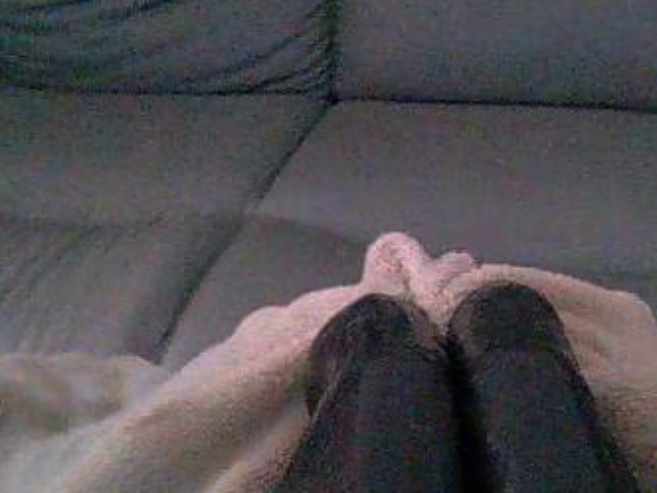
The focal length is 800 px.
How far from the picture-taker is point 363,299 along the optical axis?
93 millimetres

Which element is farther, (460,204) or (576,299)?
(460,204)

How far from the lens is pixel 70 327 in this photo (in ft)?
2.16

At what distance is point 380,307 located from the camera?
0.09 metres

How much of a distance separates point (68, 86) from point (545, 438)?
1.08 metres

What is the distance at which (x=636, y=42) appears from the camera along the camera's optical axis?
0.89 meters

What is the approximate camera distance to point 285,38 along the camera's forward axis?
3.324 feet

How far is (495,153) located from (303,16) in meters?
0.33

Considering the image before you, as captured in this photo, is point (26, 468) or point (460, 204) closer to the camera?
point (26, 468)

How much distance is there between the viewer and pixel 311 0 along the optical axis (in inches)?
39.86

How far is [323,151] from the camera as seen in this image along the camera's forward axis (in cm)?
87.8

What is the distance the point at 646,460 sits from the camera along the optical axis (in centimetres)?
9.3

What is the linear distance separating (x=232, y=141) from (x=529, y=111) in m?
0.34

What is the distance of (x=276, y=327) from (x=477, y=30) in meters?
0.88

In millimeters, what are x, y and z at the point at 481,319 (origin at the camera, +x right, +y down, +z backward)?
(17, 8, -88)

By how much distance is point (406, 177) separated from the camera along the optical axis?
0.81m

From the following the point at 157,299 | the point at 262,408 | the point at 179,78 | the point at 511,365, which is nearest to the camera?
the point at 511,365

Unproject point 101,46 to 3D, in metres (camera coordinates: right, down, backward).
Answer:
(-0.281, -0.249, -1.034)

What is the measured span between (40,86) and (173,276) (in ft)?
1.66

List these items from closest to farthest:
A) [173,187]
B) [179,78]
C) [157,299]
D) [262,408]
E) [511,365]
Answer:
1. [511,365]
2. [262,408]
3. [157,299]
4. [173,187]
5. [179,78]

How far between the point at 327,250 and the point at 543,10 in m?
0.41

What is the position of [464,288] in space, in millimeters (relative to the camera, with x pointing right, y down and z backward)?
(17, 5, -99)

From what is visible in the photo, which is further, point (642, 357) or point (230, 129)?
point (230, 129)
